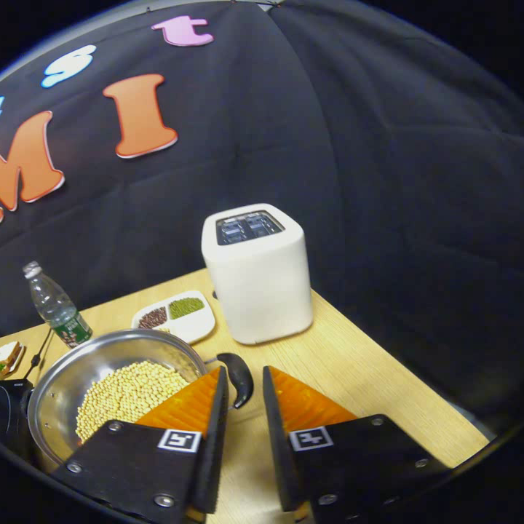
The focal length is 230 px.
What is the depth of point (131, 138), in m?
0.455
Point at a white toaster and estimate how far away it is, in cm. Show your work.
Position in the image: (255, 253)
Opposite edges: (213, 283), (307, 260)
Span in the image = √((307 - 213)² + (283 - 260)²) = 97 px
Physical span ≈ 10.6 cm
Distance from the camera = focal length · physical span / span in the image = 230 · 10.6 / 97 = 25.1 cm
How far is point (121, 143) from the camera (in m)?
0.451
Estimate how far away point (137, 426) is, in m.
0.064
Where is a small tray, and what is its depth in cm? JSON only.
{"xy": [190, 326], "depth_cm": 34.7}
